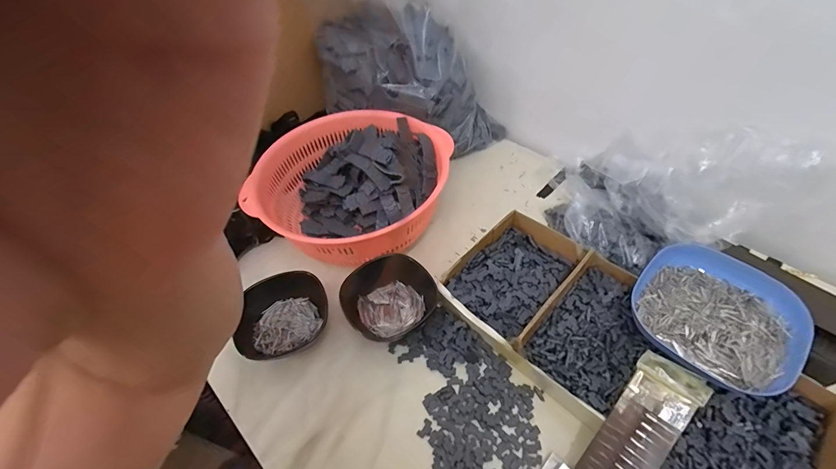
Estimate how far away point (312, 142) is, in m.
0.485
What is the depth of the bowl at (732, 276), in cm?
38.5
